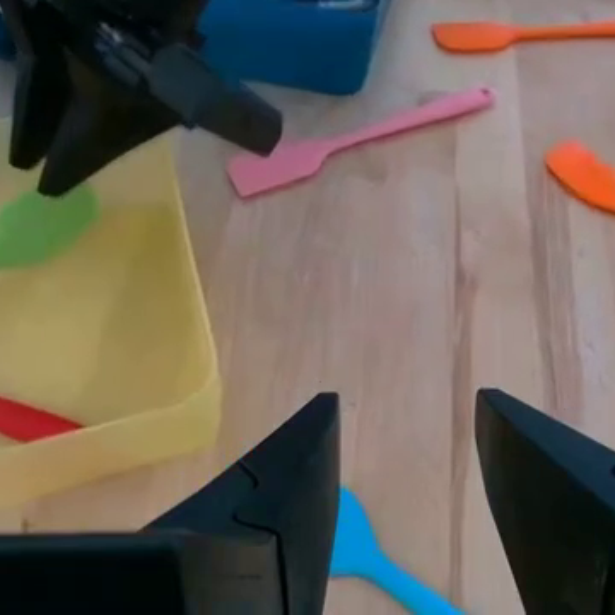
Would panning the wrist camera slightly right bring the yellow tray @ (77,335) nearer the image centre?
no

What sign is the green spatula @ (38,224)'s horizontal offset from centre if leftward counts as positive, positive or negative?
positive

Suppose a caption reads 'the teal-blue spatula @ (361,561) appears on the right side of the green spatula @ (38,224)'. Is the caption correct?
yes

